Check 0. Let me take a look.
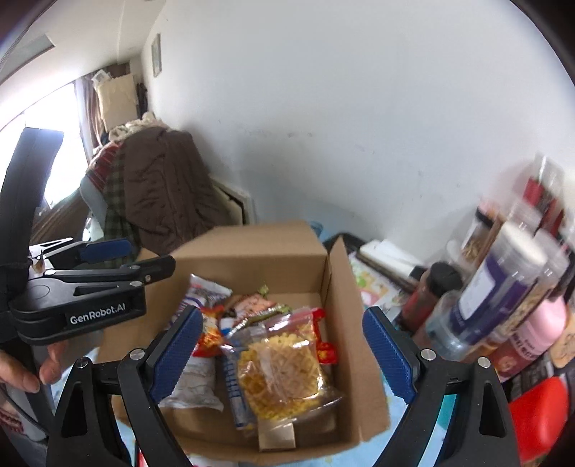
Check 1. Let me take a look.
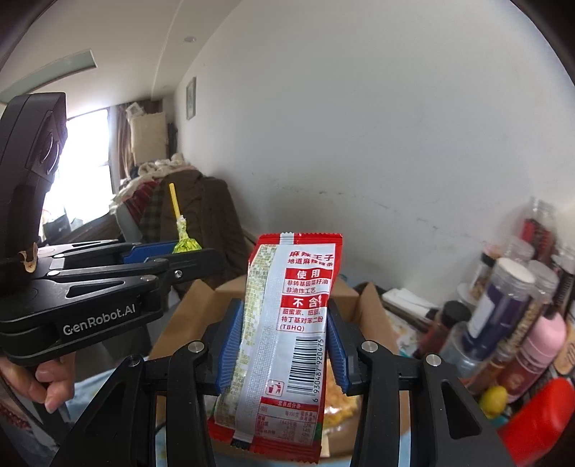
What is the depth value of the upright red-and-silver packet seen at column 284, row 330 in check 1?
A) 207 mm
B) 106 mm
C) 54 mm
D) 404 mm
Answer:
B
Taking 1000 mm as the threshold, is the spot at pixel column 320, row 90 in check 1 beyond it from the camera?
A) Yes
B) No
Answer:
B
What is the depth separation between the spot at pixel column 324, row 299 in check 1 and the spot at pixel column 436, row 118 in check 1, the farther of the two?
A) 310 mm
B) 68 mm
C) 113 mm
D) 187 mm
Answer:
D
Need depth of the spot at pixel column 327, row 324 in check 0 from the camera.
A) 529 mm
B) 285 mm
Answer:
B
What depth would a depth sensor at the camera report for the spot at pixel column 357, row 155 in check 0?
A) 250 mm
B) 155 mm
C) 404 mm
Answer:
C
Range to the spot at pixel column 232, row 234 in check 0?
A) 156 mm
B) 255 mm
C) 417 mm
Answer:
C
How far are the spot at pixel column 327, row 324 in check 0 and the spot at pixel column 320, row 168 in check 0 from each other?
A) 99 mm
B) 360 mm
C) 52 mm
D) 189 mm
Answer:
B
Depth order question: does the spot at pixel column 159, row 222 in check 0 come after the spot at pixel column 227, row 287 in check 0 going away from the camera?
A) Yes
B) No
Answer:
A
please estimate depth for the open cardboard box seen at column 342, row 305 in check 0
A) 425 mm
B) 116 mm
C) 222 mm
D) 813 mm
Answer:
C
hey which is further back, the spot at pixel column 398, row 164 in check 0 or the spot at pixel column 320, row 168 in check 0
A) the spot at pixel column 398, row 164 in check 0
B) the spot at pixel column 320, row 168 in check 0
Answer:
B
